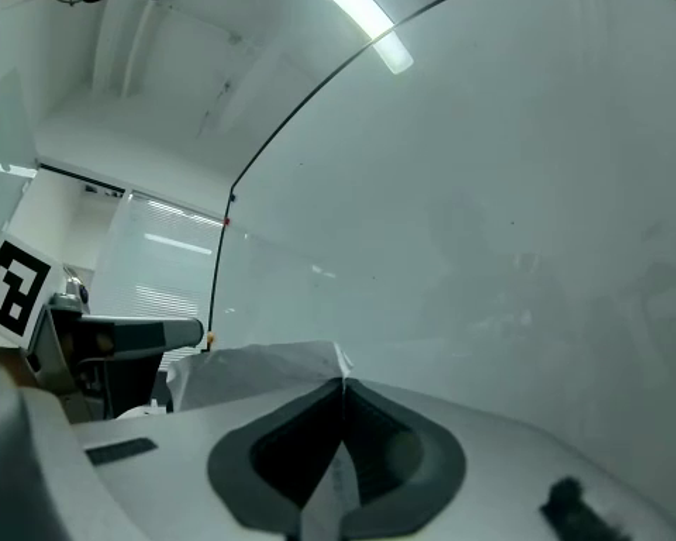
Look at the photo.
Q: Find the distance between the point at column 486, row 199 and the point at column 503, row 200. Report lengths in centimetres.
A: 1.4 cm
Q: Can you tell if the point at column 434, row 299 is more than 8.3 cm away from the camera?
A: yep
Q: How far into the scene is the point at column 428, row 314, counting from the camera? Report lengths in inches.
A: 6.2 in
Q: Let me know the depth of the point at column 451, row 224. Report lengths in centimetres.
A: 16.2 cm
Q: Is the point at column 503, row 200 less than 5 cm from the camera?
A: nope
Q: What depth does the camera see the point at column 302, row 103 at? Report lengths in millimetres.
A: 489 mm
